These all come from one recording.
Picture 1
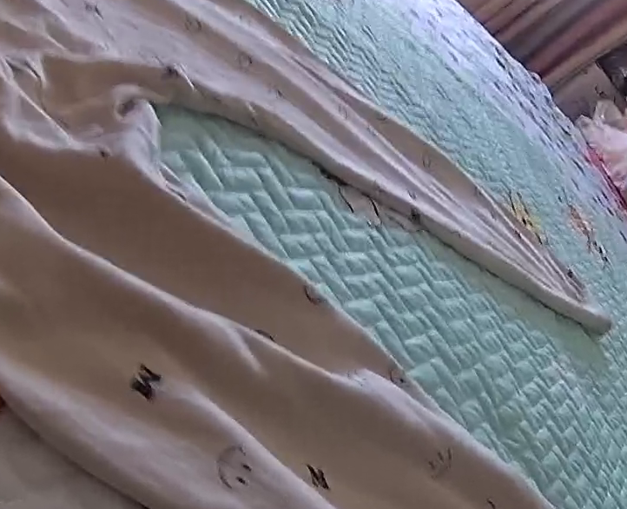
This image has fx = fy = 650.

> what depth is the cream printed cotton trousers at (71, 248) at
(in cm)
roughly 20.9 centimetres
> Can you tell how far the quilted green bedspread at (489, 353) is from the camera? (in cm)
roughly 41.9 centimetres
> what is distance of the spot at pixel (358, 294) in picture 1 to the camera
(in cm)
roughly 35.2 centimetres
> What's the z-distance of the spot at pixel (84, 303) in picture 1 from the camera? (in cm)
roughly 20.4 centimetres
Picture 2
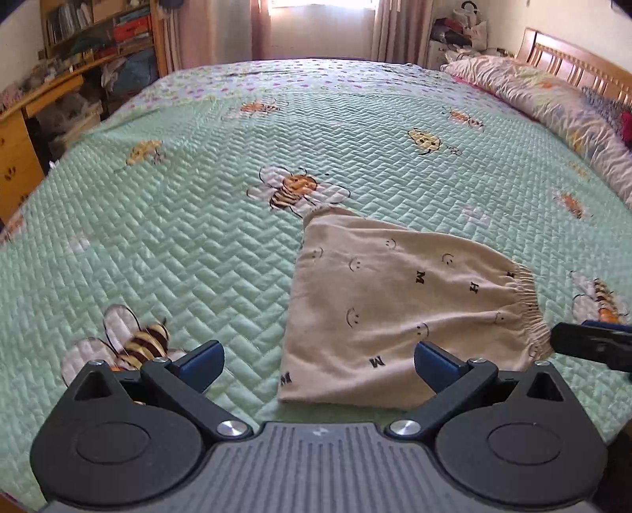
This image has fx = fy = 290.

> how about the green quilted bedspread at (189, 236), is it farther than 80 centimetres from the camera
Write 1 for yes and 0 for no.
0
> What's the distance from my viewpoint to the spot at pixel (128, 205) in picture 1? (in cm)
roughly 25.0 centimetres
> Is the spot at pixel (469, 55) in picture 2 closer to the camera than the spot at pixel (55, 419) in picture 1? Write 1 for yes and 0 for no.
0
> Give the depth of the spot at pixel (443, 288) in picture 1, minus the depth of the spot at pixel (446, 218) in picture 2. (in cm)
6.7 centimetres
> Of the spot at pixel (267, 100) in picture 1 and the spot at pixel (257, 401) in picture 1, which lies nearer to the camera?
the spot at pixel (257, 401) in picture 1
